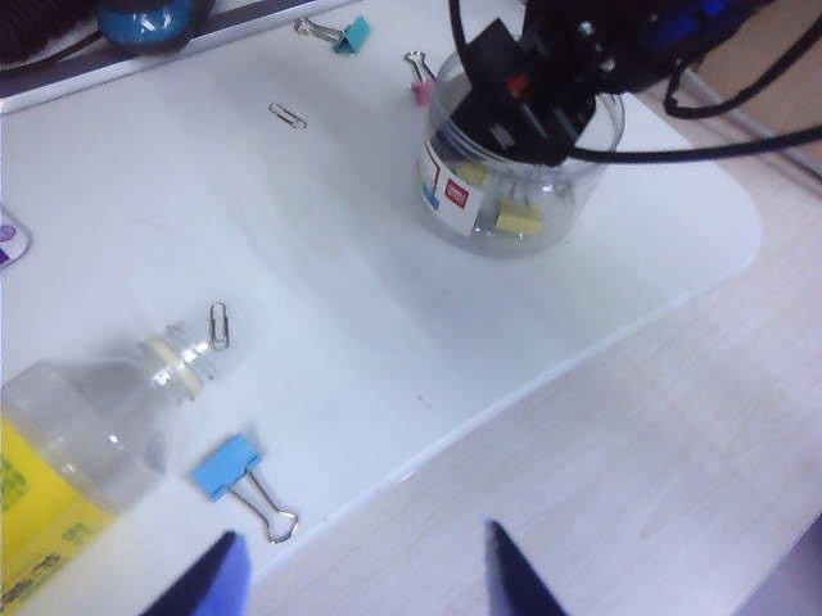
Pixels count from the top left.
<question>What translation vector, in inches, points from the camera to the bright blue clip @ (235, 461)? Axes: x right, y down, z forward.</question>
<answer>(-3.1, 2.6, 9.9)</answer>
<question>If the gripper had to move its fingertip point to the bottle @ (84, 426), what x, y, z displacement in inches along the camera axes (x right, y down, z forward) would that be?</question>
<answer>(-4.4, 0.1, 4.5)</answer>
